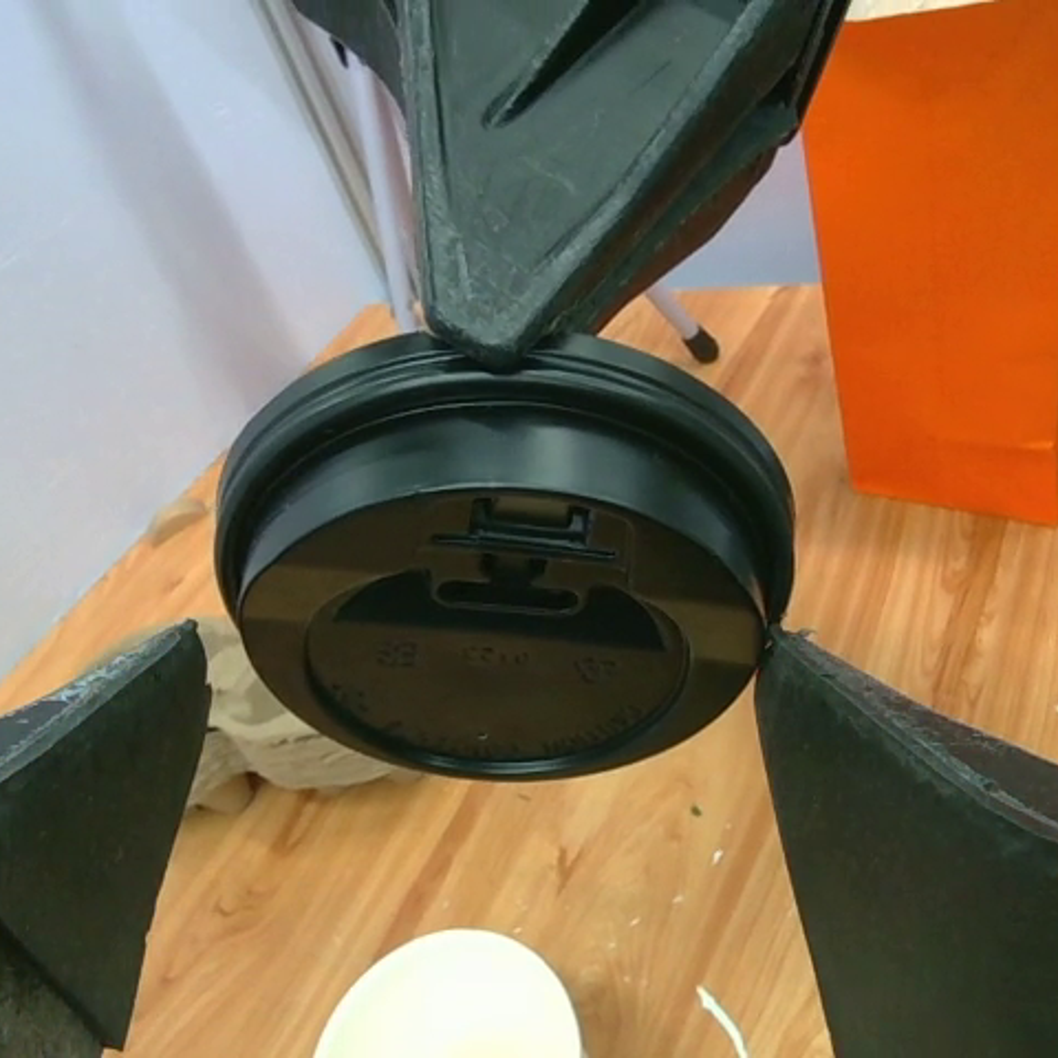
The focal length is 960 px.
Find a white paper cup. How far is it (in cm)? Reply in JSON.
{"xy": [457, 997], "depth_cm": 32.0}
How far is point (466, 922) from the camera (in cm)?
44.2
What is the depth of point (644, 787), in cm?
46.3
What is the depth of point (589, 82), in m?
0.13
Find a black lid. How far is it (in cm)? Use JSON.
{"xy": [503, 538], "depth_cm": 12.4}
